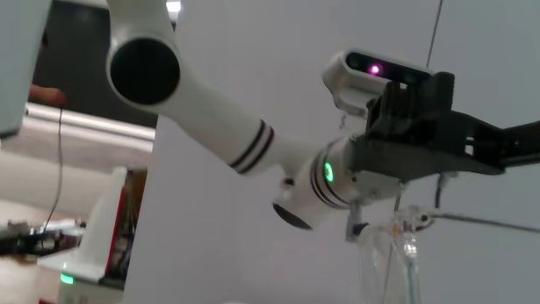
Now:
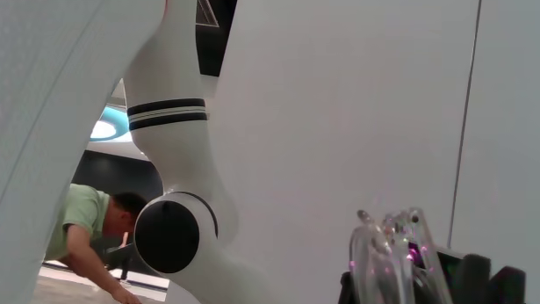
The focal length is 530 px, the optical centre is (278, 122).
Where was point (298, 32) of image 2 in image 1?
out of view
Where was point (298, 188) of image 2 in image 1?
[273, 33]
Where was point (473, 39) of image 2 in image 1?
out of view
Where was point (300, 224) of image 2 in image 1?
[275, 68]
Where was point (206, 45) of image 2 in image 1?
out of view
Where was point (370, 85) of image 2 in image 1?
out of view
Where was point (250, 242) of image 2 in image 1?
[227, 86]
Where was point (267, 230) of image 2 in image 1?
[243, 74]
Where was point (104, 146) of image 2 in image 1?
out of view
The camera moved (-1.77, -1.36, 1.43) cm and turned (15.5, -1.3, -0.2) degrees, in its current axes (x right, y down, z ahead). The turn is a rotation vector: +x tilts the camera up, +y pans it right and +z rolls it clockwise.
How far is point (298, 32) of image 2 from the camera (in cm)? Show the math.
Same point in image 1: out of view, so can't triangulate
Depth ≈ 86.0 cm
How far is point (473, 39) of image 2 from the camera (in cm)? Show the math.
Same point in image 1: out of view, so can't triangulate
Depth ≈ 81.2 cm
